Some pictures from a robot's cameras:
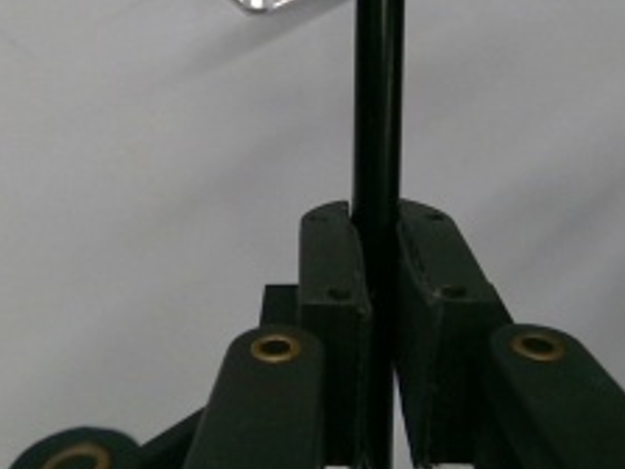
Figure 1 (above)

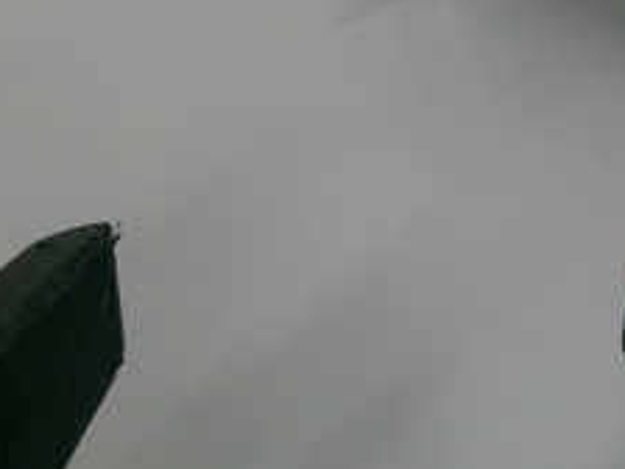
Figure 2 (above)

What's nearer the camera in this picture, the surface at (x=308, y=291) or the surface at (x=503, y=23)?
the surface at (x=308, y=291)

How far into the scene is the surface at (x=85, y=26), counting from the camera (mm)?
298 mm

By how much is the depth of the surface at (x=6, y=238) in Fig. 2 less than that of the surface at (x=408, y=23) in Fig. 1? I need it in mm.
53 mm

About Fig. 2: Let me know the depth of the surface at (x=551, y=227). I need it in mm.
226 mm

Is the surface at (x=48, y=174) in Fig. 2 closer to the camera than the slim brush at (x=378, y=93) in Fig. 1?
no

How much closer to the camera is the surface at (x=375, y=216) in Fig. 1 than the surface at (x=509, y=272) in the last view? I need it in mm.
129 mm

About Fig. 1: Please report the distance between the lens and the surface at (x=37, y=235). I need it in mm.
214 mm

